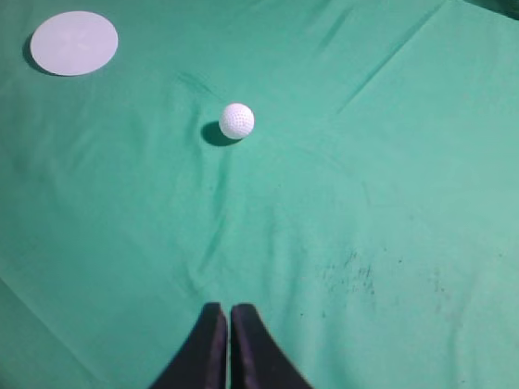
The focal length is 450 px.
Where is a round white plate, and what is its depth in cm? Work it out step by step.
Pixel: (76, 42)
Edge pixels: (31, 43), (117, 43)
Span in pixels = 117 - 31 = 86 px
Physical span: about 12.0 cm
Depth = focal length * physical span / span in pixels = 450 * 12.0 / 86 = 62.8 cm
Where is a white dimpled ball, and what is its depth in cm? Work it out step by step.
Pixel: (237, 119)
Edge pixels: (227, 136), (247, 106)
Span in pixels = sqrt((247 - 227)^2 + (136 - 106)^2) = 36 px
Physical span: about 4.0 cm
Depth = focal length * physical span / span in pixels = 450 * 4.0 / 36 = 50.0 cm
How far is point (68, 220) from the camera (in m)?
0.482
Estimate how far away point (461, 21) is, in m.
0.621
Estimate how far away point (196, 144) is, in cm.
53.0
